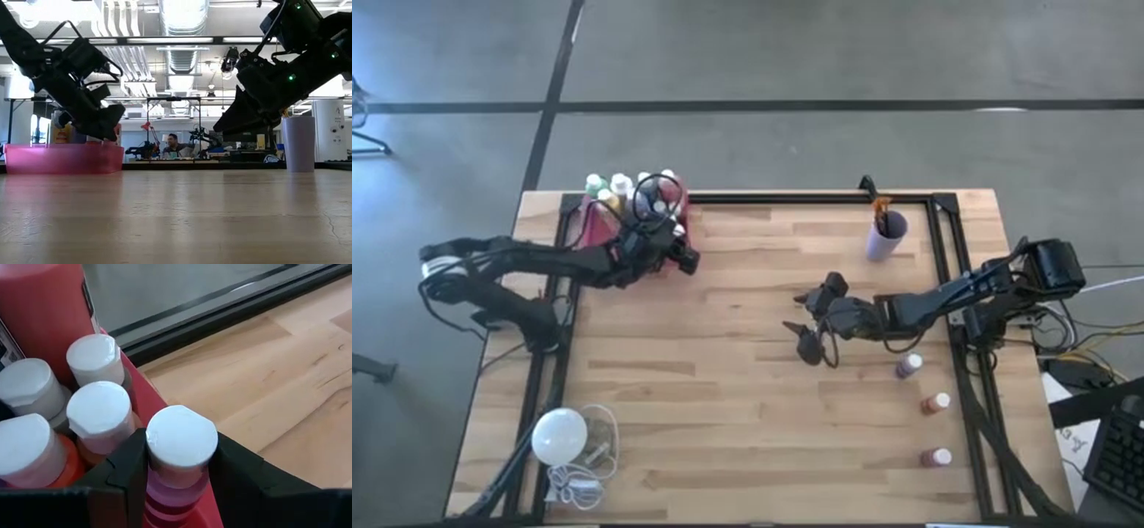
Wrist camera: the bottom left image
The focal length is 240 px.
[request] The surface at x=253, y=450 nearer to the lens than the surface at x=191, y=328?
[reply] Yep.
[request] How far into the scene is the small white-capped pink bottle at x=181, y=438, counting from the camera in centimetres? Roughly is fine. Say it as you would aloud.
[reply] Nine centimetres.
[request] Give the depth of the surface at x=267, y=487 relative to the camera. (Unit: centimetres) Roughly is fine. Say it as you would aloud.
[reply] Six centimetres.
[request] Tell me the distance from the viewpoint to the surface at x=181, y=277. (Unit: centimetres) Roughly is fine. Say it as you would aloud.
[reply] Two hundred four centimetres.
